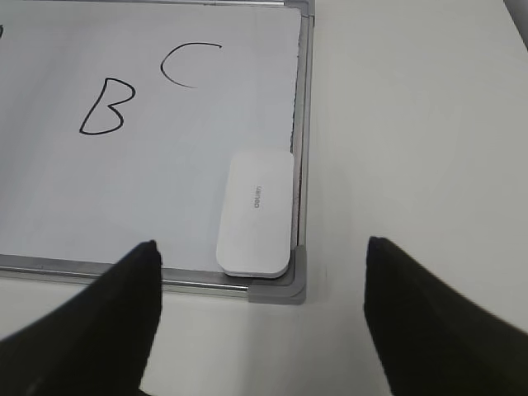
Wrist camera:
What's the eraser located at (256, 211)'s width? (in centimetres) It's about 6.3 cm across.
